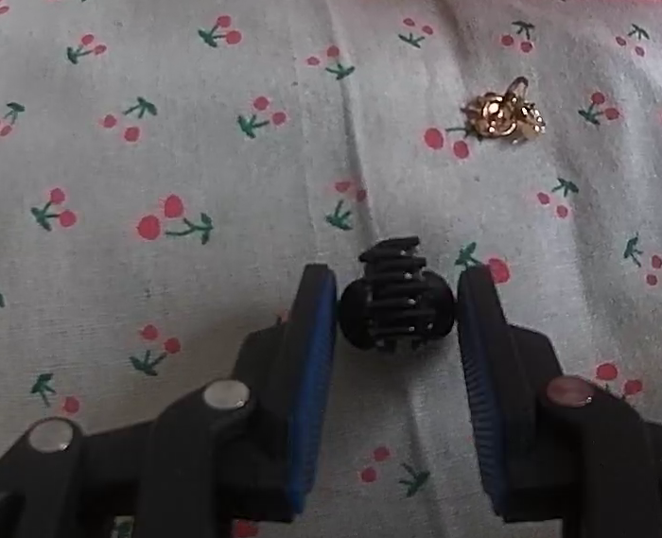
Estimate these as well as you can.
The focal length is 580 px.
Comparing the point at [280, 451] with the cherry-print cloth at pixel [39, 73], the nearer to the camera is the point at [280, 451].
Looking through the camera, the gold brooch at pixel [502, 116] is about 15.2cm away.
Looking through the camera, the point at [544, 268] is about 14.0cm away.
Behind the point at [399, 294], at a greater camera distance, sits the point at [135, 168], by 2.7cm.
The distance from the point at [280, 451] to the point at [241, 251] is 6.9cm.
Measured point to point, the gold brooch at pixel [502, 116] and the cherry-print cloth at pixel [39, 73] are 13.4cm apart.
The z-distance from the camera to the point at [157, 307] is 13.5cm.
